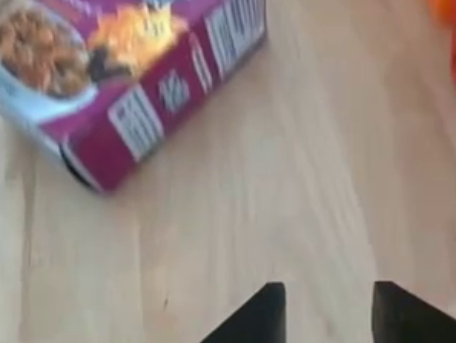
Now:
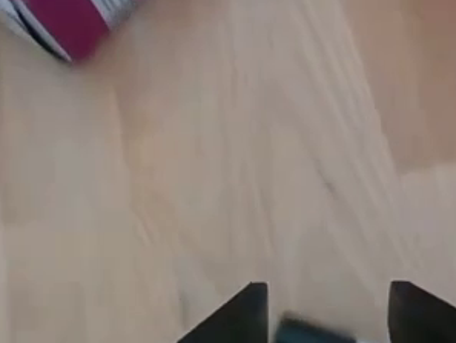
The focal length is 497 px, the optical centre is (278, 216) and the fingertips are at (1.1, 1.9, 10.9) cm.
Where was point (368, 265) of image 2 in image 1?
out of view
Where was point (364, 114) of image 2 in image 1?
[362, 262]
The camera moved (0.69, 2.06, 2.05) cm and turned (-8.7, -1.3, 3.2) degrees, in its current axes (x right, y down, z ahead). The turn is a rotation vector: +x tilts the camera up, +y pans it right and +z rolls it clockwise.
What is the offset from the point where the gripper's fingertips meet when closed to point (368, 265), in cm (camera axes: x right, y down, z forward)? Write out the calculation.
In image 1: out of view, so can't triangulate
Depth by eye ≈ 15.9 cm
Right of the camera = (x − centre x) × depth / focal length = (368 − 278) × 15.9 / 497 = 2.9 cm
Down from the camera = (y − centre y) × depth / focal length = (265 − 216) × 15.9 / 497 = 1.6 cm
Offset = (right, down, depth) − fingertips = (2.9, 1.6, 15.9) − (1.1, 1.9, 10.9) = (1.8, -0.3, 5.0) cm
If I closed now, would that point be between the fingertips? no
